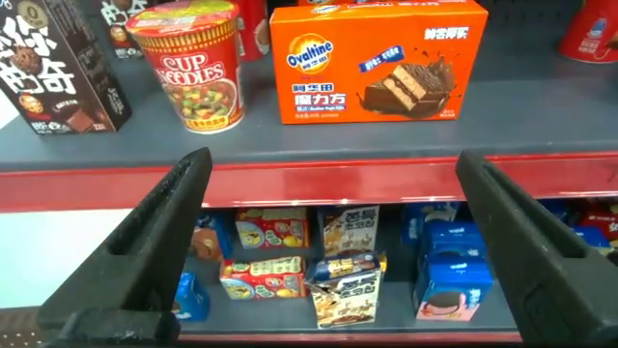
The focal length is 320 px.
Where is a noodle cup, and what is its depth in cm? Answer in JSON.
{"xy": [185, 63], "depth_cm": 26.3}
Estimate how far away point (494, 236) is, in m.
0.097
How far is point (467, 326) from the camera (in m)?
0.571
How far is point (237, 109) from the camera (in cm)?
31.6
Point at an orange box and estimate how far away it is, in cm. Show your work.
Location: (376, 59)
Endpoints: (274, 64), (473, 59)
Apparent span = √((473 − 274)² + (64 − 59)²) = 199 px
True span ≈ 17.1 cm
Depth = focal length × true span / apparent span = 320 × 17.1 / 199 = 27.5 cm
